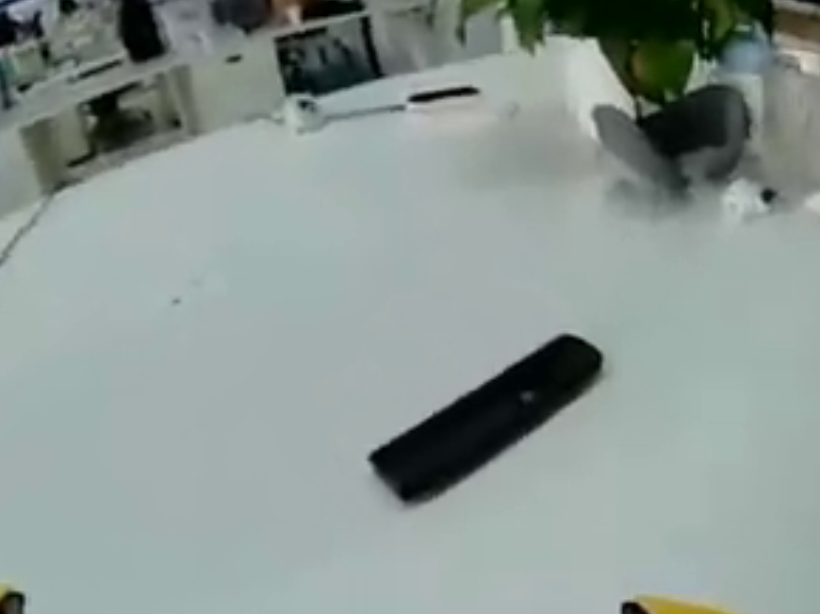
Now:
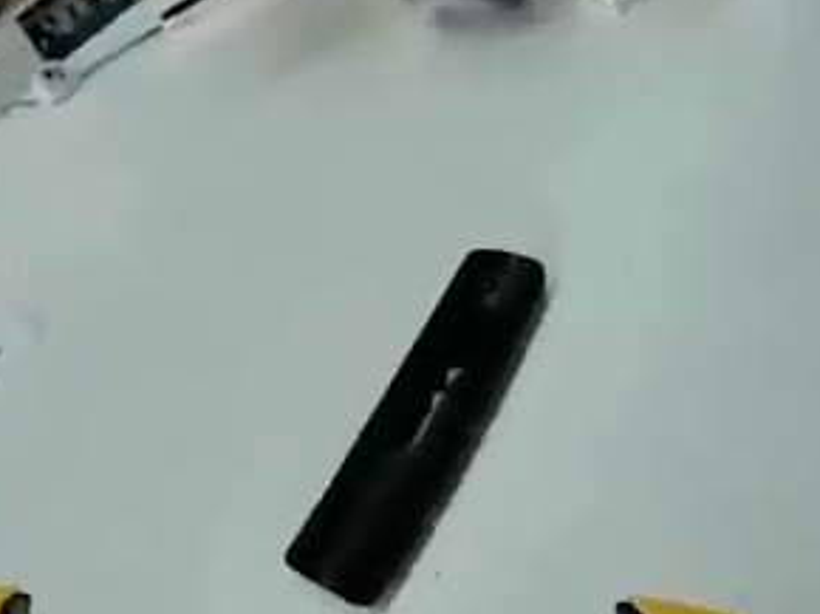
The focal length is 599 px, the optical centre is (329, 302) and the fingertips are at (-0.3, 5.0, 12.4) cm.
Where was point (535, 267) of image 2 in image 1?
[598, 358]
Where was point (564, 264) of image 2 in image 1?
[620, 366]
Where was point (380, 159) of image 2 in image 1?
[529, 263]
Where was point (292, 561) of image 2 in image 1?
[374, 459]
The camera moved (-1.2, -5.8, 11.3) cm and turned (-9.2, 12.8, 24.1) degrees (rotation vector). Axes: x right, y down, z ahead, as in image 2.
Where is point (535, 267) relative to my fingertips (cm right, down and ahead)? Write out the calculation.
In image 1: (598, 358)
Lens distortion: too large to triangulate
Estimated depth: about 23.4 cm
Right of the camera: about 8.4 cm
Down from the camera: about -1.4 cm
From the fingertips = (right, down, depth) - fingertips = (8.4, -1.4, 23.4) - (-0.3, 5.0, 12.4) = (8.7, -6.4, 11.0) cm
Is that point where the fingertips would close? no
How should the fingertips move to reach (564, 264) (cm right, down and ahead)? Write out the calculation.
In image 1: (620, 366)
Lens distortion: too large to triangulate
Estimated depth: about 24.3 cm
Right of the camera: about 10.1 cm
Down from the camera: about -1.6 cm
From the fingertips = (right, down, depth) - fingertips = (10.1, -1.6, 24.3) - (-0.3, 5.0, 12.4) = (10.4, -6.6, 11.9) cm
Is that point where the fingertips would close? no
